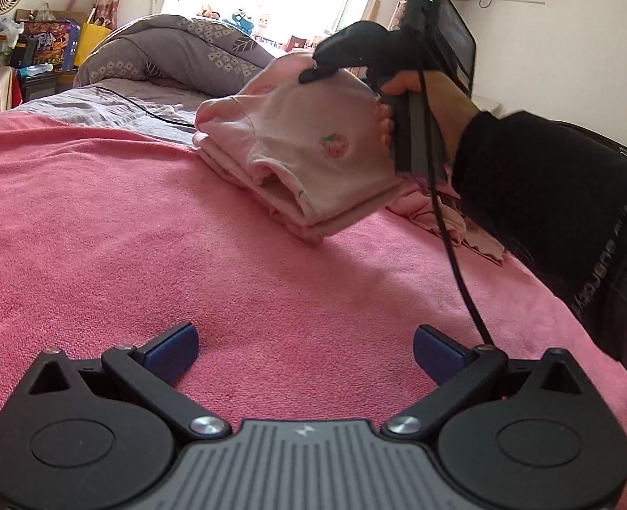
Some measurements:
### Give an estimate of the distance between the folded pink strawberry-print garment @ x=306, y=154 and the pink blanket @ x=104, y=249.
1. 14 inches 2. 28 inches 3. 7 inches
3

### Check which of the pink blanket @ x=104, y=249 and the folded pink strawberry-print garment @ x=306, y=154 is farther from the camera.
1. the folded pink strawberry-print garment 2. the pink blanket
1

### How far away does the point at x=403, y=299 sit from the point where this was shot?
1. 5 inches 2. 10 inches 3. 7 inches
2

### Depth estimate for the point at x=368, y=342, please.
1. 3 inches 2. 7 inches
2

